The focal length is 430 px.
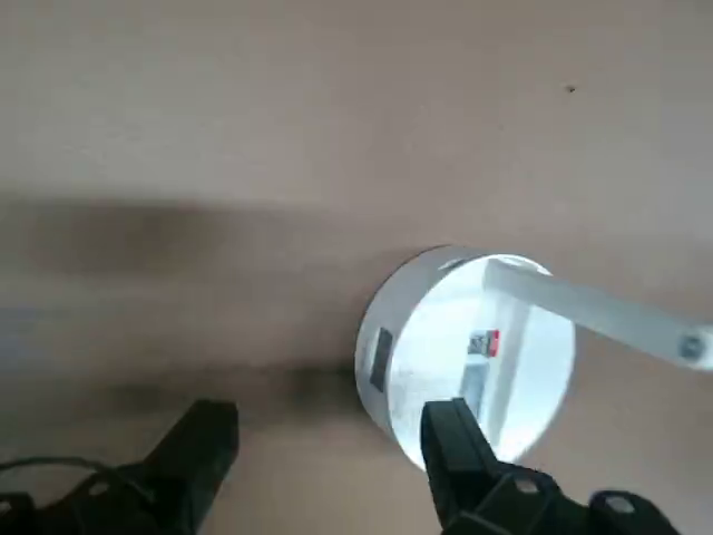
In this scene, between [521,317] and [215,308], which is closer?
[215,308]

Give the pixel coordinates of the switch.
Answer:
(484, 341)

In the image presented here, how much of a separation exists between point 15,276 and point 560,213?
0.910ft

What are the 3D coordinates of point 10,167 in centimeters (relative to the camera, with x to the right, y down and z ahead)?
(-12.5, -3.7, 15.3)

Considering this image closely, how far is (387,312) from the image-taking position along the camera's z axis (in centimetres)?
20.6

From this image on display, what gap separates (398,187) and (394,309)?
0.062m

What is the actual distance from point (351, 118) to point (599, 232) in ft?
0.618

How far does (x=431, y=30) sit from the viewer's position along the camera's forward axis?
21.1cm

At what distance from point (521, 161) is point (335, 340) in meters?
0.147

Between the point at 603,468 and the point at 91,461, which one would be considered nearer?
the point at 91,461

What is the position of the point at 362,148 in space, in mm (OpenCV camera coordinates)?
(1, -59, 206)

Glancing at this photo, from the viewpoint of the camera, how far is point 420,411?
0.202 metres

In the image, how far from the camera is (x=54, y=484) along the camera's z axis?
0.175 m

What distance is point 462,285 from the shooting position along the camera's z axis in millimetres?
200

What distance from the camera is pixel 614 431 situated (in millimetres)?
329

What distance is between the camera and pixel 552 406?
0.238 m

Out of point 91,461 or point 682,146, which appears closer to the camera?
point 91,461

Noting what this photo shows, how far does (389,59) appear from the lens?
8.04 inches
